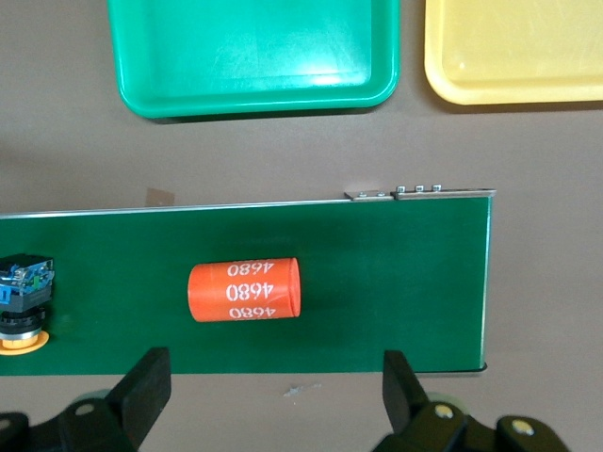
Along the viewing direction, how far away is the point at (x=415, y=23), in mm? around 325 mm
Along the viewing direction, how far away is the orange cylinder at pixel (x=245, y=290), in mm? around 250 mm
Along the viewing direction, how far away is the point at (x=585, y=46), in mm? around 323 mm
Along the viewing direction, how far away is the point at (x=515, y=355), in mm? around 378 mm
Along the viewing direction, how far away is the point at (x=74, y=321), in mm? around 320 mm
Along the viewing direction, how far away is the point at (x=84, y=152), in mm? around 364 mm
